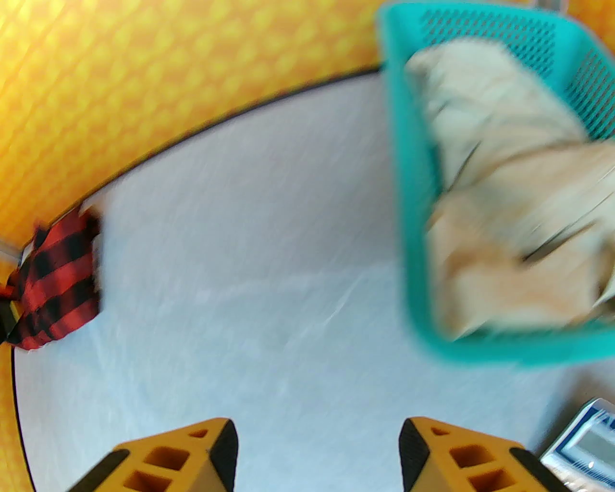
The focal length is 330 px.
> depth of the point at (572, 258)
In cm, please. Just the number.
14.5
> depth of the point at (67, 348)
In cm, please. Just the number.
36.9
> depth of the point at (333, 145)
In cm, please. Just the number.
32.3
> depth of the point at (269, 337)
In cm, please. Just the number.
28.1
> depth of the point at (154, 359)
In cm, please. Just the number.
31.2
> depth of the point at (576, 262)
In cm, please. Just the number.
14.2
